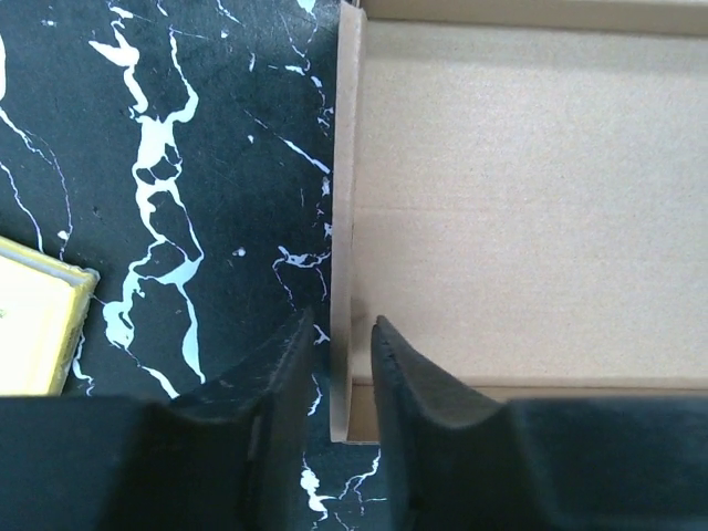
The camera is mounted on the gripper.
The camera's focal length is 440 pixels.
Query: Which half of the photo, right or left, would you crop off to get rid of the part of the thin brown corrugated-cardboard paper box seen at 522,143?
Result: right
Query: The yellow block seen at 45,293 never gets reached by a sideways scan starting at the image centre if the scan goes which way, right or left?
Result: right
